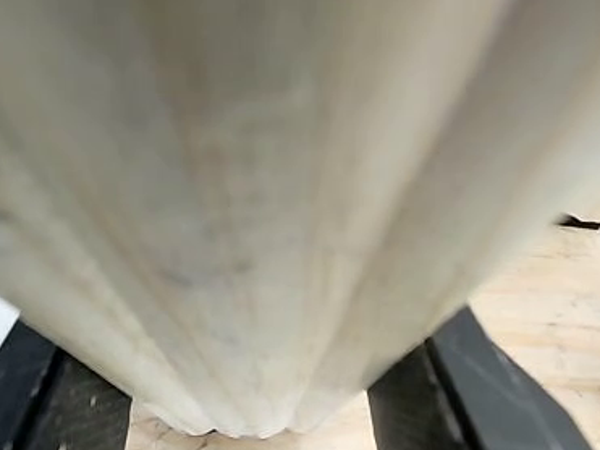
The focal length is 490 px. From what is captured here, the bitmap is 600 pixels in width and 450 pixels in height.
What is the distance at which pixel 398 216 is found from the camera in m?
0.058

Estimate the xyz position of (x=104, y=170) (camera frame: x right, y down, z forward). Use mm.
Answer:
(-21, -6, 51)

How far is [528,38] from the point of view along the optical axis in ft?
0.159

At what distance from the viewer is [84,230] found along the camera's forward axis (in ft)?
0.180

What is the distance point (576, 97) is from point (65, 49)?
0.163 feet

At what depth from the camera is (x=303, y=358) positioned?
0.068 m

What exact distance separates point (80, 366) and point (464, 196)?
54 millimetres

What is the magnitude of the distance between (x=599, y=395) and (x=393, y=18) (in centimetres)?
15.0

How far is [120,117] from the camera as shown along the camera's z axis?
0.048 metres

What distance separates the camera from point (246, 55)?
0.046 metres

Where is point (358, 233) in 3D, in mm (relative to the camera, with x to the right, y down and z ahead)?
(7, 1, 59)

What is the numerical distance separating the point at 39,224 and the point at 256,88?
1.15 inches

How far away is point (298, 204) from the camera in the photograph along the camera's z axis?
5.6cm

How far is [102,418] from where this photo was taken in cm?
6.9

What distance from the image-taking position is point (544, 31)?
0.048 metres

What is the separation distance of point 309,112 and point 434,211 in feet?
0.064

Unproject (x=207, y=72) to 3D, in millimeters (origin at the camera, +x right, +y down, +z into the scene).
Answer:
(-9, -15, 47)

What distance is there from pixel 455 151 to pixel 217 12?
28 millimetres
